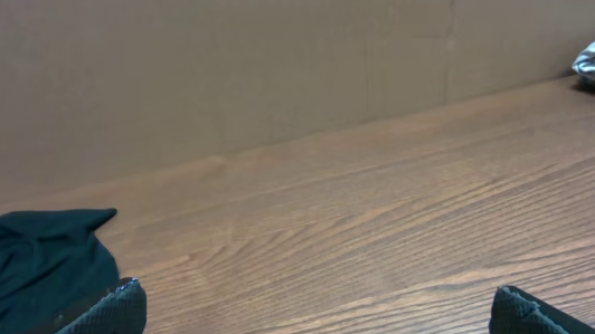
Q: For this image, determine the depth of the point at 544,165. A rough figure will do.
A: 16 in.
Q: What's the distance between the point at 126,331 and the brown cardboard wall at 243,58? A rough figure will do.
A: 20 in.
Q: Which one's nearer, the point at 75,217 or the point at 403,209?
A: The point at 403,209.
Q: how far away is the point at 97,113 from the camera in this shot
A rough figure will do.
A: 22 in.
